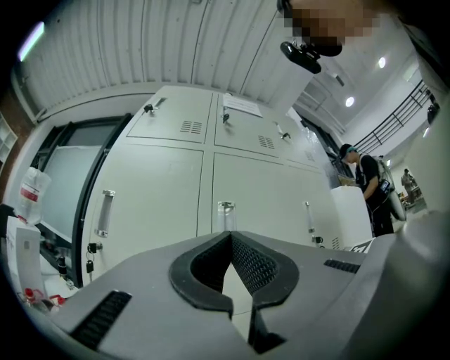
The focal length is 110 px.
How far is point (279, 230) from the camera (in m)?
0.254
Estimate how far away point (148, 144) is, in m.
0.259
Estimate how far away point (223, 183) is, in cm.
27.0
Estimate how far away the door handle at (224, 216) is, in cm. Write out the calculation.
Real span ~ 4.1 cm
Endpoints: (217, 216), (235, 216)
Span in the image = 235 - 217 = 18 px
Distance = focal length * real span / span in the image = 110 * 4.1 / 18 = 25.1 cm
